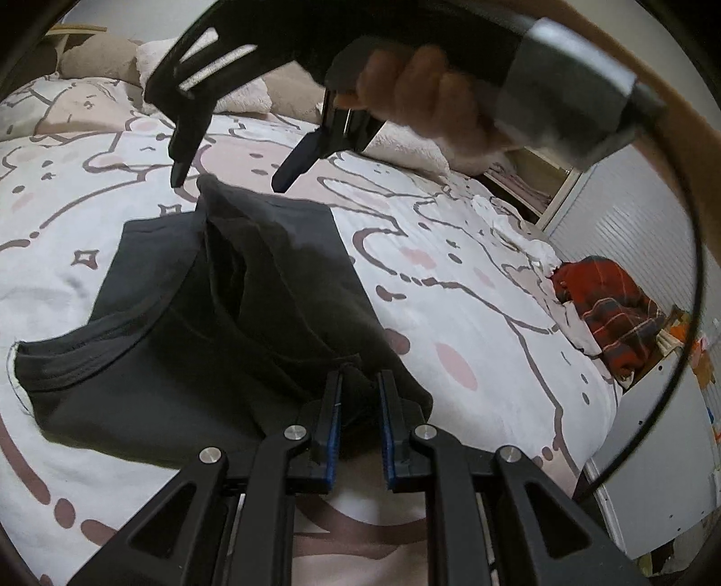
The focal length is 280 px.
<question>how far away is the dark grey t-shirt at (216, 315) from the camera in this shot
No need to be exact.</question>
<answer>133 mm</answer>
